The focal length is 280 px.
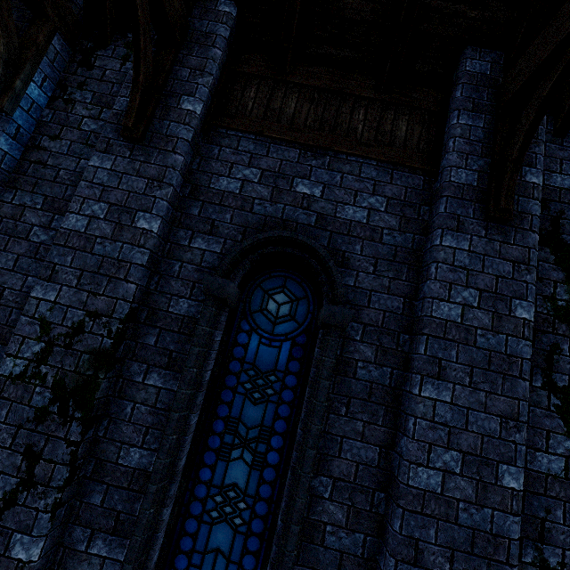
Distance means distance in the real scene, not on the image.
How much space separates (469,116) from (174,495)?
507cm

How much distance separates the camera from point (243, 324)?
11.3 feet

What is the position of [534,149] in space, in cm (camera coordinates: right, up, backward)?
(274, 149, -313)

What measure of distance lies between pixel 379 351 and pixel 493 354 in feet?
3.33

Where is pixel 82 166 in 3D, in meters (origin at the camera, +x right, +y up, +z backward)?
(-2.43, 1.43, -3.42)

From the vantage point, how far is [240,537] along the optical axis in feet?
9.81

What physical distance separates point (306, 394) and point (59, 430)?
2.26m

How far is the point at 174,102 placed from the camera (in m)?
3.27

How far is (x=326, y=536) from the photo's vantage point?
2.61 metres

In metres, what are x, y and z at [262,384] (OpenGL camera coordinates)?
(-0.26, -1.15, -3.31)

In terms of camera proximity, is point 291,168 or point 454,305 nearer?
point 454,305

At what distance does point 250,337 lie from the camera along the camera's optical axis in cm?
342

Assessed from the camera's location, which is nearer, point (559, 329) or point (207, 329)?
point (207, 329)

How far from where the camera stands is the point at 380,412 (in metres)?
2.83

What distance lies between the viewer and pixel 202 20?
11.5 ft

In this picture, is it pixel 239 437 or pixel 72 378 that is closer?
pixel 72 378

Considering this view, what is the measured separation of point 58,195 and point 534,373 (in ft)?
18.3

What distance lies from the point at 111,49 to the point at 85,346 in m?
3.89

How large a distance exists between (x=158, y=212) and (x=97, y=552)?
3.24 meters

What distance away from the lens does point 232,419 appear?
3.23m

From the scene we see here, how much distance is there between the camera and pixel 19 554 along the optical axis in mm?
2340
